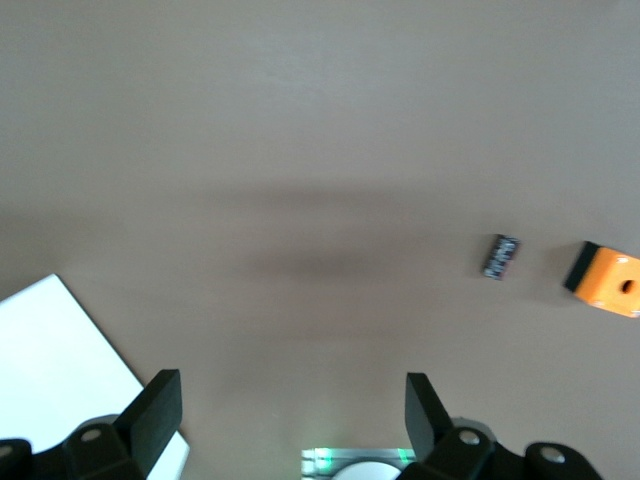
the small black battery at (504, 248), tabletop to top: 2.9 cm
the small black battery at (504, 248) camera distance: 53.0 cm
